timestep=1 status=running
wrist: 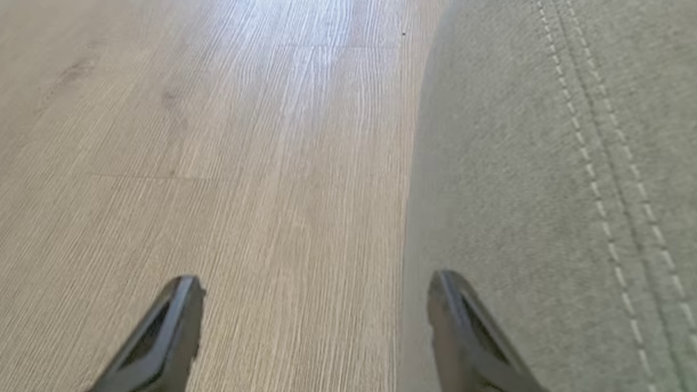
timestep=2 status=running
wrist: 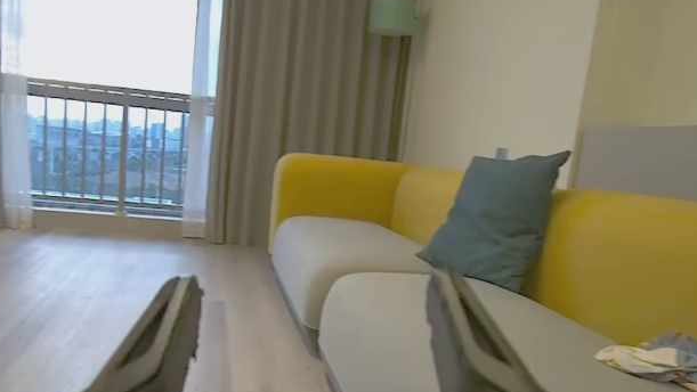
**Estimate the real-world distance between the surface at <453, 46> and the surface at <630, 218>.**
About 1.930 metres

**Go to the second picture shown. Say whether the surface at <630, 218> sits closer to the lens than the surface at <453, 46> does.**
Yes

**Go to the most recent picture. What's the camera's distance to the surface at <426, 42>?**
About 3.484 metres

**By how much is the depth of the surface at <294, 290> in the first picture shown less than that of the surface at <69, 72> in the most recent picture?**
2.812 metres

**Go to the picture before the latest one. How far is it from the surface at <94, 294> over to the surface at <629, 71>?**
About 0.502 metres

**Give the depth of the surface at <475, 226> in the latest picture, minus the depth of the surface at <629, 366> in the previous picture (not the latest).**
1.645 metres

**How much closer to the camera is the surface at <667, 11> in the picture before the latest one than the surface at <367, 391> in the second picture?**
1.046 metres

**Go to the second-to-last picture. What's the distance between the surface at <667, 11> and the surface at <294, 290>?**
About 0.412 metres

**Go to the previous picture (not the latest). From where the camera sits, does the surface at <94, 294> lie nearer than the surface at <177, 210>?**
Yes

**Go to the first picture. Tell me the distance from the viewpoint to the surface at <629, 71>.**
About 0.151 metres

